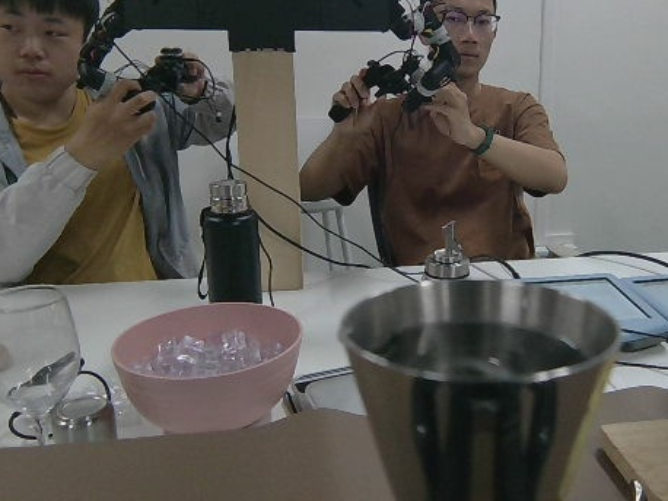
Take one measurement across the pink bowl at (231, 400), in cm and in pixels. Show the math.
True span ~ 17.0 cm
Edge pixels: (118, 373), (297, 360)
Span in the image = sqrt((297 - 118)**2 + (373 - 360)**2) = 179 px
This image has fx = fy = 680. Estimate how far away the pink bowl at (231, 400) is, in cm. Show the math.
Depth = focal length * true span / span in the image = 680 * 17.0 / 179 = 64.6 cm
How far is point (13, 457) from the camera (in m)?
0.497
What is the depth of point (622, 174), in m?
2.632
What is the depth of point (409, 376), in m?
0.179
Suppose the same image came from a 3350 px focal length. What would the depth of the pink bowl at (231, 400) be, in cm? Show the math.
Depth = focal length * true span / span in the image = 3350 * 17.0 / 179 = 318.2 cm
